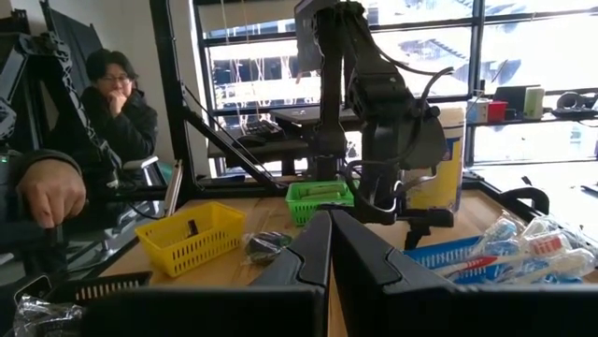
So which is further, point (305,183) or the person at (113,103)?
That would be the person at (113,103).
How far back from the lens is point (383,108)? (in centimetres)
Looks like 37.0 centimetres.
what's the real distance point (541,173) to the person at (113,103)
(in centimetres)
Looks like 380.5 centimetres.
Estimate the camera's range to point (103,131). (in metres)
The camera is 1.456 metres from point (103,131).
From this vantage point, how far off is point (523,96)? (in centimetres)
Looks like 213.8 centimetres.
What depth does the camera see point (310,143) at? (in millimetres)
Close to 731 millimetres.
